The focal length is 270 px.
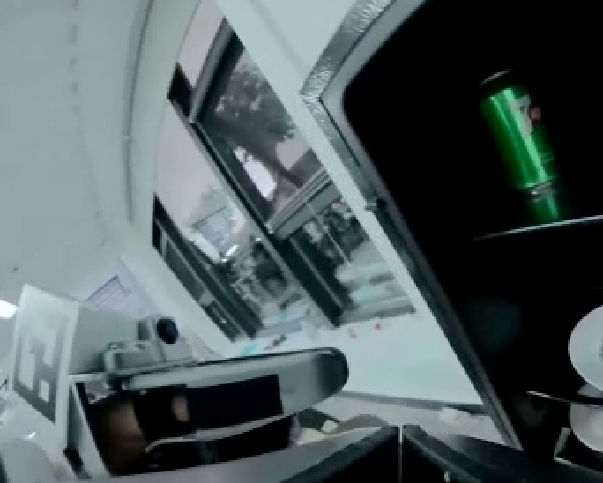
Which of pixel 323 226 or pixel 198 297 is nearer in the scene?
pixel 323 226

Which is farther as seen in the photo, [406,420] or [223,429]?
[406,420]

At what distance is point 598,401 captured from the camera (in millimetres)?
118

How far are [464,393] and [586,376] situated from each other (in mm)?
875

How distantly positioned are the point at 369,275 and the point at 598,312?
1.25 m

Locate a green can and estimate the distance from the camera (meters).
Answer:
[522, 141], 0.189 meters

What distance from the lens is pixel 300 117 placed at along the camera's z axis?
2.262ft

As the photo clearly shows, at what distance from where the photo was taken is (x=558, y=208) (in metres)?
0.18

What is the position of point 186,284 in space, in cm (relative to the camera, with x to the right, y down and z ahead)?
(-157.3, 52.7, 371.8)

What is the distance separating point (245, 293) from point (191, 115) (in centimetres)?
170.7

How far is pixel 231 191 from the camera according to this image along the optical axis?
159.2cm

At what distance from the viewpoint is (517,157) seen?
0.20m

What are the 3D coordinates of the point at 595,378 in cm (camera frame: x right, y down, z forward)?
(26.8, 12.0, 12.8)

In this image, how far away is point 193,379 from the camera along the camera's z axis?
0.11 meters

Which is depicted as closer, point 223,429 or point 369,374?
point 223,429

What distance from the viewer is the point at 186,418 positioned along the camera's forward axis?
4.17 inches

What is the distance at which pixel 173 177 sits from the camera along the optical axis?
7.533 ft

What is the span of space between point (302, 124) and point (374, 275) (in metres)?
0.93
